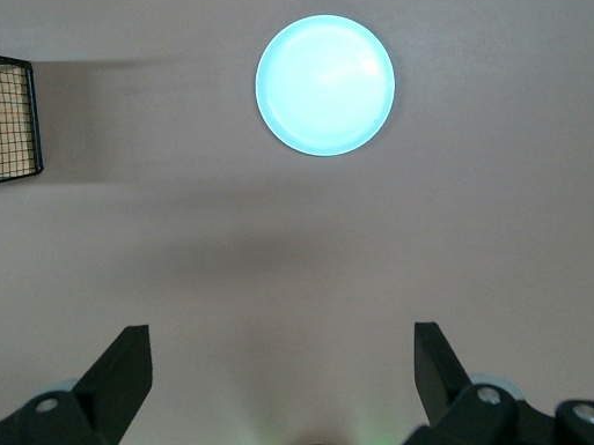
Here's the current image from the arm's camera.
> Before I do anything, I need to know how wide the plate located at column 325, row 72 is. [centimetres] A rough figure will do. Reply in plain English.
The breadth of the plate located at column 325, row 72 is about 18 centimetres.
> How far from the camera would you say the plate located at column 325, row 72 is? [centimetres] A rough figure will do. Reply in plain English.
The plate located at column 325, row 72 has a depth from the camera of 60 centimetres.
